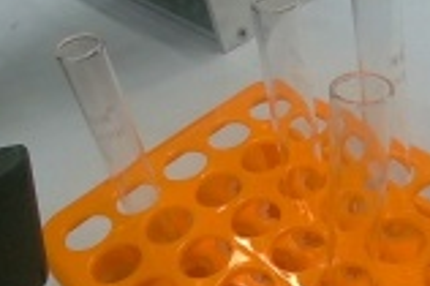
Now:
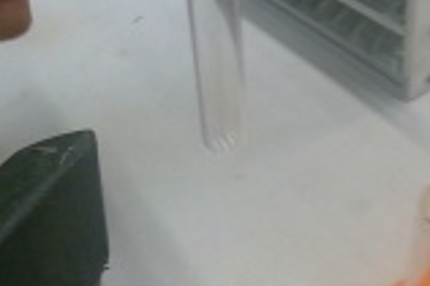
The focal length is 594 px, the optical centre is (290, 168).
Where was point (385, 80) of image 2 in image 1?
[207, 40]
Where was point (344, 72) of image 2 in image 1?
[177, 40]
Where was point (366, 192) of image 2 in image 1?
[178, 123]
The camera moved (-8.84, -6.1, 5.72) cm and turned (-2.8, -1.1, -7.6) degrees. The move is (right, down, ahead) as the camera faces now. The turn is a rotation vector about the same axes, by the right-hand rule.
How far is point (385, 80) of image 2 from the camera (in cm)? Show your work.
In image 1: (207, 40)
Lens distortion: small
With the camera's turn undone = (207, 40) rotated by (2.8, 1.1, 7.6) degrees = (237, 0)
Shift in x = 237 - 385 = -148 px
Pixels from centre = 237 - 290 = -53 px
Depth = (focal length × move right - pixels from centre × move ahead) / shift = (594 × (-8.84) - (-53) × 5.72) / (-148) = (-5250.96 - (-303.16)) / (-148) = -4947.8 / (-148) = 33.4 cm
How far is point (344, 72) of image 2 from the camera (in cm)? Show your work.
In image 1: (177, 40)
Lens distortion: small
With the camera's turn undone = (177, 40) rotated by (2.8, 1.1, 7.6) degrees = (207, -3)
Shift in x = 207 - 344 = -137 px
Pixels from centre = 207 - 290 = -83 px
Depth = (focal length × move right - pixels from centre × move ahead) / shift = (594 × (-8.84) - (-83) × 5.72) / (-137) = (-5250.96 - (-474.76)) / (-137) = -4776.2 / (-137) = 34.9 cm
